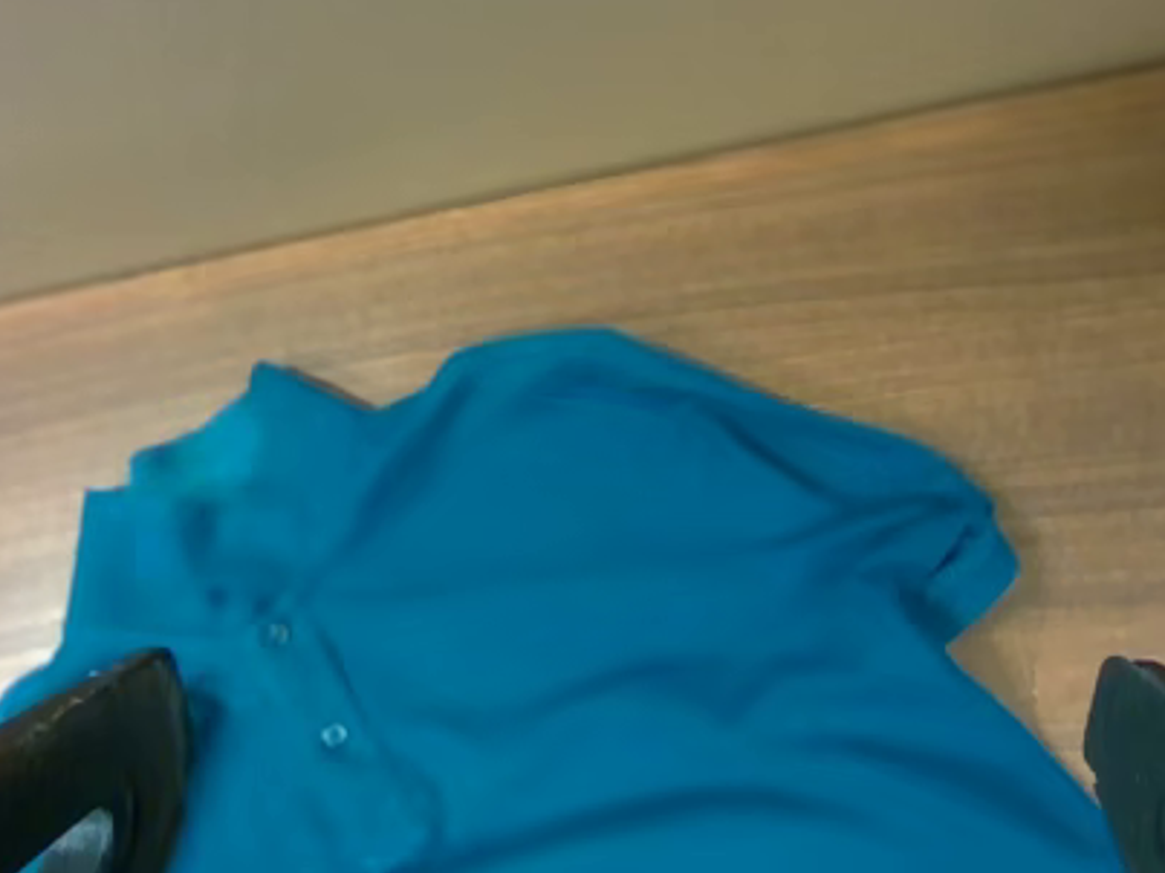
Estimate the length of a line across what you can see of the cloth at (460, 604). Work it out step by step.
Real size ≈ 46.5 cm
Edges: (70, 604), (990, 604)
Size in pixels = 990 − 70 = 920 px
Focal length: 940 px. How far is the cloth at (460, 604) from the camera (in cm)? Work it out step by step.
Depth = focal length × real size / size in pixels = 940 × 46.5 / 920 = 47.5 cm
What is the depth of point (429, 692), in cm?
44.4
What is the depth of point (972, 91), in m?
0.53
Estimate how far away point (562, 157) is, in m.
0.55
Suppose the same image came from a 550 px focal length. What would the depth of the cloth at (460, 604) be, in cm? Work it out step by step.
Depth = focal length × real size / size in pixels = 550 × 46.5 / 920 = 27.8 cm
